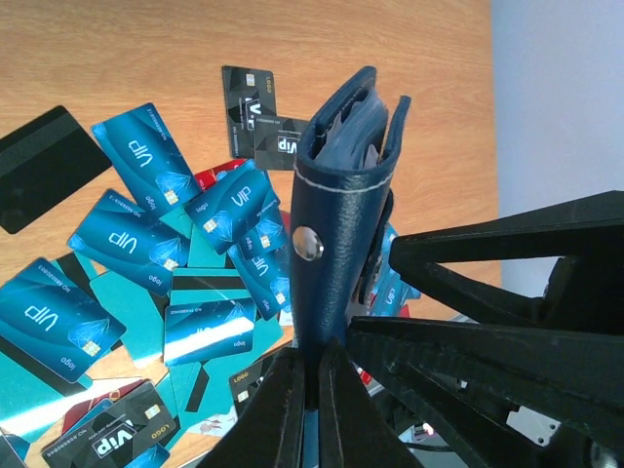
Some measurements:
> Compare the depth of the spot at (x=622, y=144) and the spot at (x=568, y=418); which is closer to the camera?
The spot at (x=568, y=418).
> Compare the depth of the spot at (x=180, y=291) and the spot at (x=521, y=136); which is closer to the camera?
The spot at (x=180, y=291).
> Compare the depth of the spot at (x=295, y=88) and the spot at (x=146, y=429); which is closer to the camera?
The spot at (x=146, y=429).
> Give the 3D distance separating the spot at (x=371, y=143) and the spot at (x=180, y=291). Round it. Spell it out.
Twenty-nine centimetres.
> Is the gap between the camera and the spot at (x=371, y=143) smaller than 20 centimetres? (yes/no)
Yes.
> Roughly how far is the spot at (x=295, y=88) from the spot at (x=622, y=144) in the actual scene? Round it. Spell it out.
Forty-nine centimetres.
